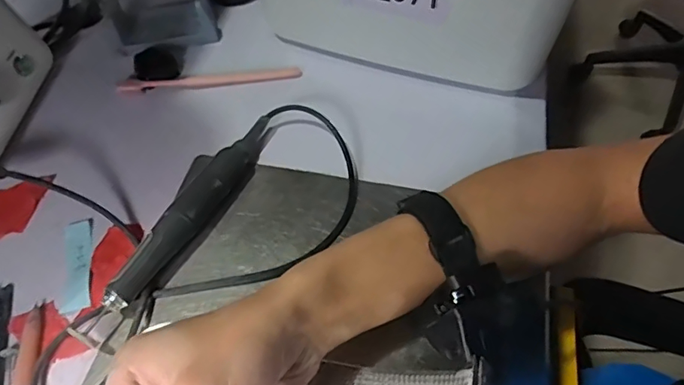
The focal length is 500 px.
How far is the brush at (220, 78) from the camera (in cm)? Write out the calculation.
Opposite edges: (116, 86), (301, 74)
Real size across the view ≈ 17.5 cm
Apparent size = √((301 - 116)² + (86 - 74)²) = 185 px
Distance from the camera = focal length · real size / apparent size = 500 · 17.5 / 185 = 47.3 cm
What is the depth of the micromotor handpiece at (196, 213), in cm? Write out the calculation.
Opposite edges: (266, 117), (111, 310)
Real size across the view ≈ 18.8 cm
Apparent size = √((266 - 111)² + (310 - 117)²) = 248 px
Distance from the camera = focal length · real size / apparent size = 500 · 18.8 / 248 = 37.9 cm
